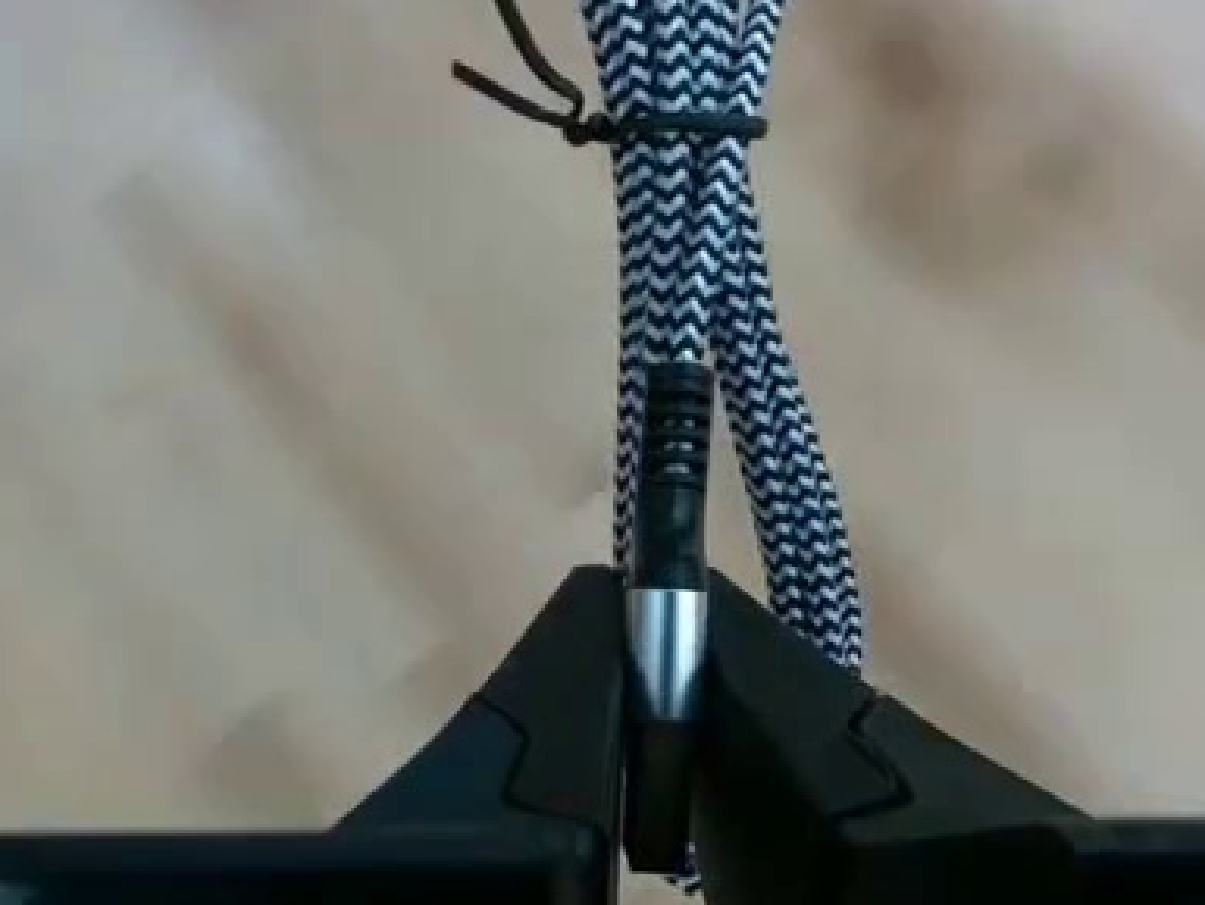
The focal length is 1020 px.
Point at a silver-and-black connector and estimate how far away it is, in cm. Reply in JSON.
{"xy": [668, 568], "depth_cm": 8.9}
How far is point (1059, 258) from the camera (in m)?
0.209
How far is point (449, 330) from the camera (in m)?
0.244
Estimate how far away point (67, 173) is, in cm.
27.9
